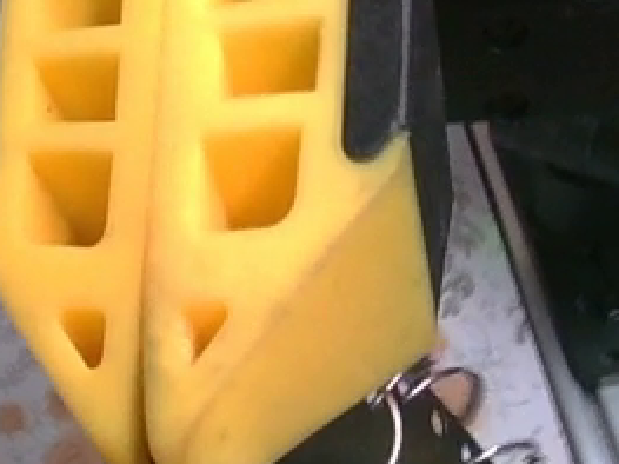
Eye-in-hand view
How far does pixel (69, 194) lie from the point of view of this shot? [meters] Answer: 0.099 m.
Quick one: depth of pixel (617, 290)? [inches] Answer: 19.8 in.
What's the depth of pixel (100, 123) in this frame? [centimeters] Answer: 9.4 cm.
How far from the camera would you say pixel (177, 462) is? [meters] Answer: 0.085 m.
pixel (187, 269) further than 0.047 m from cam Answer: Yes.
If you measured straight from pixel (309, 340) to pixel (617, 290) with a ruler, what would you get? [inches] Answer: 17.4 in.
